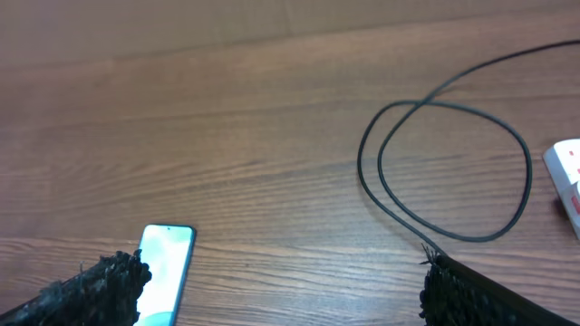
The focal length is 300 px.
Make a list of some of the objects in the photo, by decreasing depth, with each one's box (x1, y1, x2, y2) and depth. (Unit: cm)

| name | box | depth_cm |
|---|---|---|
| white smartphone | [135, 225, 196, 326] | 37.6 |
| white power strip | [544, 139, 580, 239] | 32.0 |

